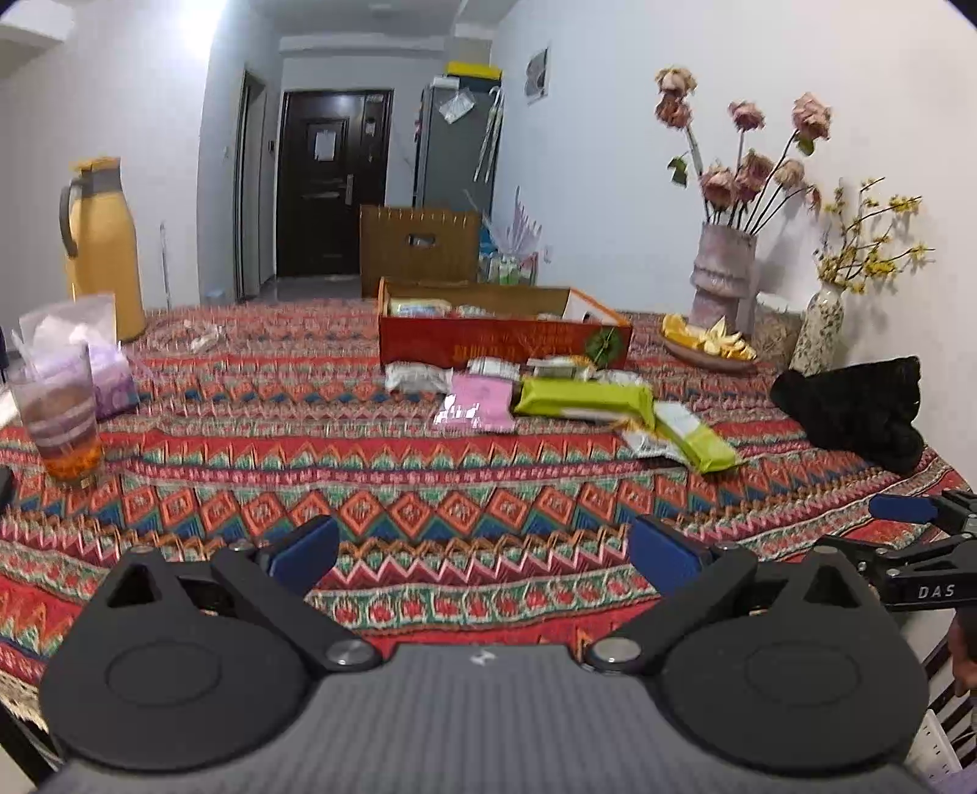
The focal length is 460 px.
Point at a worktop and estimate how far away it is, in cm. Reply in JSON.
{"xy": [427, 463], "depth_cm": 37.5}
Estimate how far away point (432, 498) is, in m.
0.332
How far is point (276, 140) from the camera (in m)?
3.810
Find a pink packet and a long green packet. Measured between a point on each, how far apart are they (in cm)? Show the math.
Pink packet: at (479, 407), depth ≈ 44.0 cm
Long green packet: at (581, 400), depth ≈ 45.2 cm
Offset in the image plane ≈ 10.1 cm
Depth offset = 45.2 - 44.0 = 1.2 cm
Total distance = √(offset in the image plane² + depth offset²) = √(10.1² + 1.2²) = 10.2 cm
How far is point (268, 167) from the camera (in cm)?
376.8
